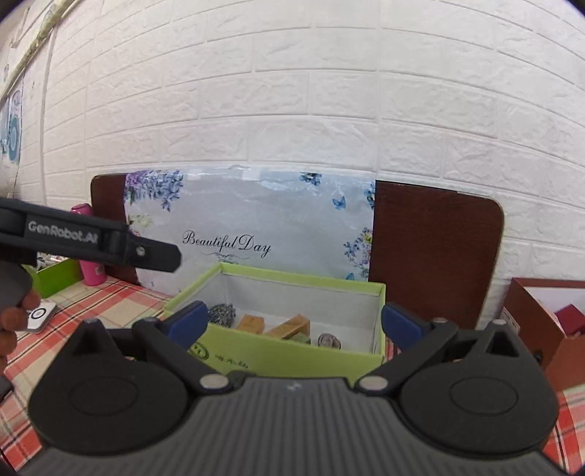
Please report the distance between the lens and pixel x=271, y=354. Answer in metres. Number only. 0.283
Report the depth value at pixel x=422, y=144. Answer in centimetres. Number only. 34.4
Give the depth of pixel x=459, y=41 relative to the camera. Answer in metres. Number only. 0.274
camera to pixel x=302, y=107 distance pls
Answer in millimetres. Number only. 374
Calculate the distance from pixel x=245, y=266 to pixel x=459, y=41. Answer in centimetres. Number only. 50.9
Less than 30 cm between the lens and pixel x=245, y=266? no
